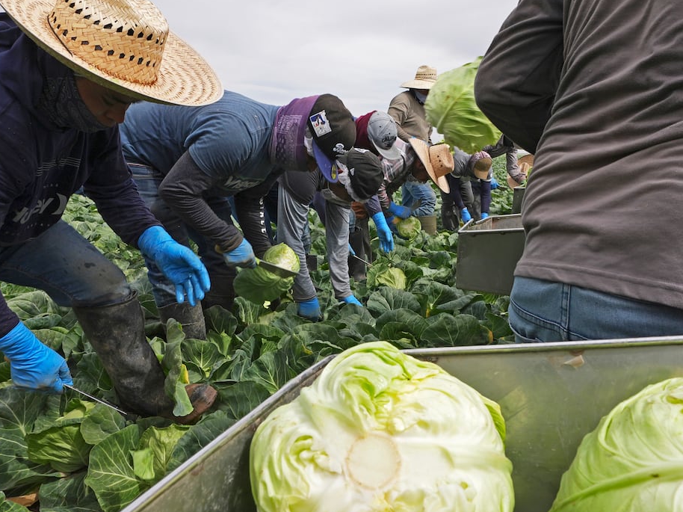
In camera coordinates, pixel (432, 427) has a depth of 57.4 centimetres.
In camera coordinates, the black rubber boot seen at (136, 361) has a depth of 146.4 centimetres.
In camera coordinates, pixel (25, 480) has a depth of 133.2 centimetres.
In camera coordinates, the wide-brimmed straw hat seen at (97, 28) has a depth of 104.3 centimetres.
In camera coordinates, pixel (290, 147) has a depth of 187.6 centimetres.
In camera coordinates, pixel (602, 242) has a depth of 76.8 centimetres.
